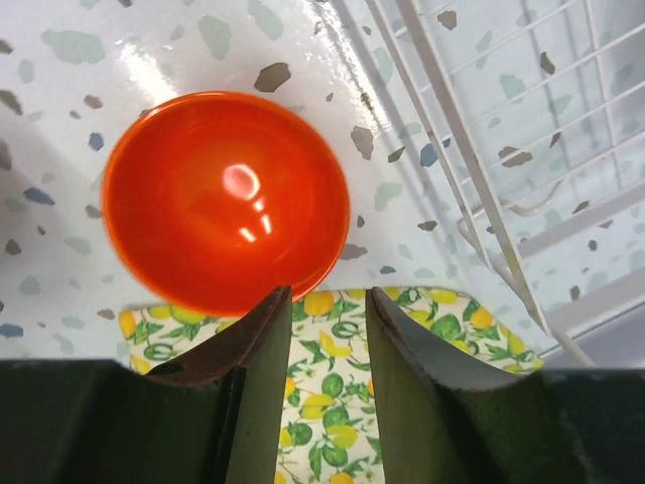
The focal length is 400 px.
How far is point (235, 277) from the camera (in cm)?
22.5
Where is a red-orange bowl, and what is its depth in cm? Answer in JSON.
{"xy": [225, 196], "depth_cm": 22.6}
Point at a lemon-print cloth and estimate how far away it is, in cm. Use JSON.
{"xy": [328, 444], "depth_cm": 32.5}
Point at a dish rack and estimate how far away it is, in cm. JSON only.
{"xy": [597, 133], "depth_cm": 24.7}
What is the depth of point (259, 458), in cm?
8.7
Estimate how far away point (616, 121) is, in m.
0.245
